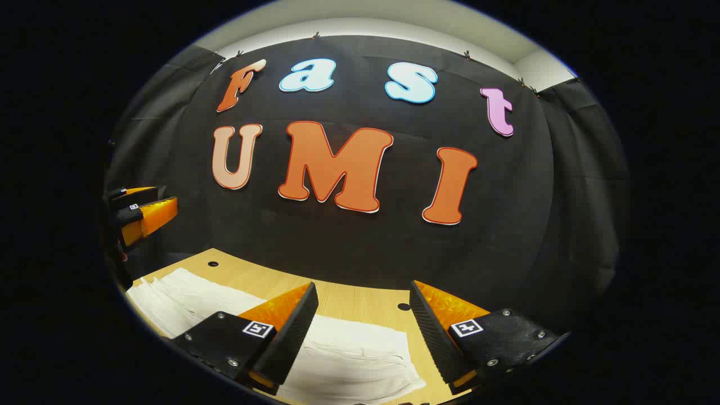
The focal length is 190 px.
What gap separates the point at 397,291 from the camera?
0.710 metres

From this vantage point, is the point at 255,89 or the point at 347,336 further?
the point at 255,89

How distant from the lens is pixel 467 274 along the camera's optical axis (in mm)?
708

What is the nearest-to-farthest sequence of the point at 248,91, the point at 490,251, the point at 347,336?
the point at 347,336 < the point at 248,91 < the point at 490,251

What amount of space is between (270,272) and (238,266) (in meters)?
0.158

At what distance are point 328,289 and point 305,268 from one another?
0.144 m

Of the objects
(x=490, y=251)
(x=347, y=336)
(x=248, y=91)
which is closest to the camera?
(x=347, y=336)

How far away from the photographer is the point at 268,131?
57.9cm

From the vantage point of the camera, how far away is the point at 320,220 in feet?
2.158

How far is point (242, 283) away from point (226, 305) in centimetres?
16.1

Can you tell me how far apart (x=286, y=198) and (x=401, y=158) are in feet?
1.474

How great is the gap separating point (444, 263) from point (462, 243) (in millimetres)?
125

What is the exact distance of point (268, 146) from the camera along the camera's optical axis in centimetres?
59.1

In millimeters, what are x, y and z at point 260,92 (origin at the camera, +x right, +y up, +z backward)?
(-436, 561, -537)

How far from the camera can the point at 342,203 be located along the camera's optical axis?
25.08 inches

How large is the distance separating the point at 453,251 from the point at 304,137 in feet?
2.580

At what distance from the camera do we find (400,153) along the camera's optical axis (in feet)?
1.959

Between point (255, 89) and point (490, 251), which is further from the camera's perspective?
point (490, 251)

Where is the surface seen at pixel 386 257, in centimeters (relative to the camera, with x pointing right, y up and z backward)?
(10.1, -23.2, -69.3)

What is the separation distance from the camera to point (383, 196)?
634 mm

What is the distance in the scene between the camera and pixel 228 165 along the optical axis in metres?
0.595

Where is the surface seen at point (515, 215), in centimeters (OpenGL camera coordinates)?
(73.9, -4.5, -63.2)

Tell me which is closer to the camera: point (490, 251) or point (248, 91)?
point (248, 91)
